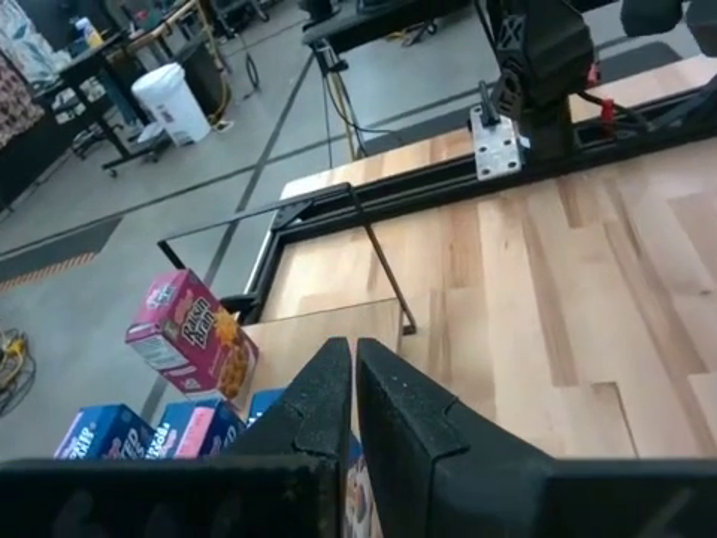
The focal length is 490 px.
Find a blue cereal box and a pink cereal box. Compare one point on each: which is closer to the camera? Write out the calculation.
Blue cereal box: pixel (111, 434), depth ≈ 31.7 cm
Pink cereal box: pixel (187, 336), depth ≈ 40.3 cm
Compare the depths: 31.7 < 40.3
Closer to the camera: blue cereal box
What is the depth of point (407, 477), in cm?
6.8
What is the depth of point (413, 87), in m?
3.065
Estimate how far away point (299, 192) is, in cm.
80.2
